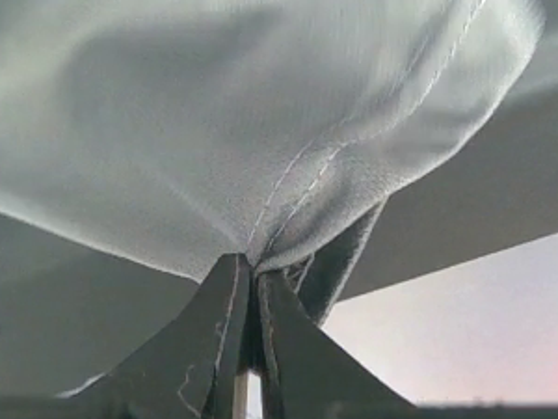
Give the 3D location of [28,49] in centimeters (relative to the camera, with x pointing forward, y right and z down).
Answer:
(19.0, -6.6, -4.2)

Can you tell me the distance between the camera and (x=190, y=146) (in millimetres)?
204

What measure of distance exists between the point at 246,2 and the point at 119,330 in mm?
135

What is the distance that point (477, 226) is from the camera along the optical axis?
0.243 meters

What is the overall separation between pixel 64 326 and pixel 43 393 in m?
0.043

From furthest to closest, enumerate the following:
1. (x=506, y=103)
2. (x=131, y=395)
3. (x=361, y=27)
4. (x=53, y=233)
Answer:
(x=53, y=233), (x=506, y=103), (x=361, y=27), (x=131, y=395)

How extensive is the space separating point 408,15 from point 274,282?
94 millimetres

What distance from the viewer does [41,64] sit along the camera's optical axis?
192mm

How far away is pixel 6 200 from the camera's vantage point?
212 millimetres

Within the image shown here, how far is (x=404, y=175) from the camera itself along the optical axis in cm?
20.6

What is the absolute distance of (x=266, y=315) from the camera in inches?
4.33

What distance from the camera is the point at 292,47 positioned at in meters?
0.191

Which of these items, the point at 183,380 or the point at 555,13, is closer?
the point at 183,380

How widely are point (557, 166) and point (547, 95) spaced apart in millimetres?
28

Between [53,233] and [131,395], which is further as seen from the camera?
[53,233]

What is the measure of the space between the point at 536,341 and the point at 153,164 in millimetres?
171

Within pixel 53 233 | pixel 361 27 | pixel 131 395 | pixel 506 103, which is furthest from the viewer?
pixel 53 233

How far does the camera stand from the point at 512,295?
268 millimetres

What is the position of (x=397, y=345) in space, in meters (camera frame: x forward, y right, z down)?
(0.282, 0.045, 0.052)

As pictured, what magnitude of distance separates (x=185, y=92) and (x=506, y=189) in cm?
10.7

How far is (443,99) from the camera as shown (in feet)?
0.666

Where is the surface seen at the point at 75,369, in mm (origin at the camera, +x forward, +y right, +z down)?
(279, -78, 61)

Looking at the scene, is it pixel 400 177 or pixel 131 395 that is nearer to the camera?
pixel 131 395
